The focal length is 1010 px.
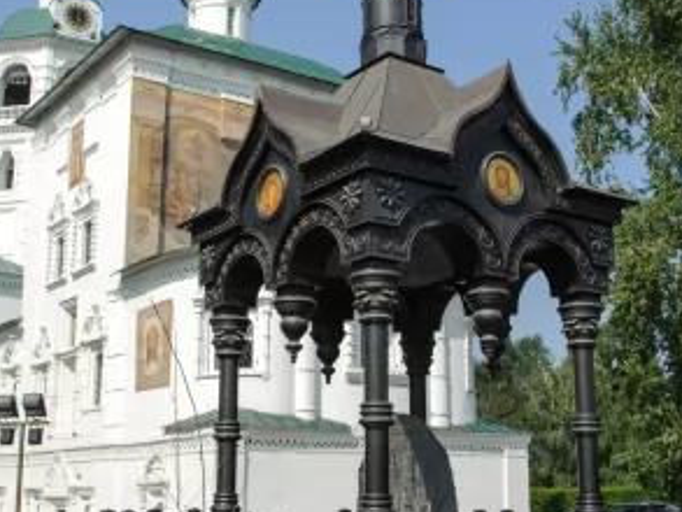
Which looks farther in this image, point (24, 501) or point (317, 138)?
point (24, 501)

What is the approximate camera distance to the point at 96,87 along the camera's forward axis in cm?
3132

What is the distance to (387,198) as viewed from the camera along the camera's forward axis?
370 inches

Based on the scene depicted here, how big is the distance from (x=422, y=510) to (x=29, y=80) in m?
42.0

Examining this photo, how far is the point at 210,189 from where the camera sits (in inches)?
1177

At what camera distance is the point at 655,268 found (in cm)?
1953

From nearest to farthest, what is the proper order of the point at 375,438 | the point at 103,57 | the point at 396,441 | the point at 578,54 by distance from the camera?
the point at 375,438 < the point at 396,441 < the point at 578,54 < the point at 103,57

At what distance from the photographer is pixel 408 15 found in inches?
454

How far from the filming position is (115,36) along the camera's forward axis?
29165mm

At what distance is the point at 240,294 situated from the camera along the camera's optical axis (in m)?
12.1

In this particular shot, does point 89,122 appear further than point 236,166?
Yes

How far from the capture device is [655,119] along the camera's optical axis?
69.6 ft

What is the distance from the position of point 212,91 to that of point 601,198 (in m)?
21.0

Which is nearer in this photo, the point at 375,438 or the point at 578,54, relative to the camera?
the point at 375,438

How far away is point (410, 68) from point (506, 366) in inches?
1824

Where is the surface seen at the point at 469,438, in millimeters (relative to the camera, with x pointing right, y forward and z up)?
(3328, 26949, -4788)

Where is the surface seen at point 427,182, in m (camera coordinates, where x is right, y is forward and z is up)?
(0.81, 9.73, 0.70)

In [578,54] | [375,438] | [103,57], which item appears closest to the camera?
[375,438]

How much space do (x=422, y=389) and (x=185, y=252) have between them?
1375 cm

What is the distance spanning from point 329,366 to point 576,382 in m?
3.02

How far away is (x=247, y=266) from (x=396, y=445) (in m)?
2.76

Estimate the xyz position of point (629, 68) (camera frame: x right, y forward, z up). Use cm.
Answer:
(612, 2207, 400)

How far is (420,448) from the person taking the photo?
418 inches
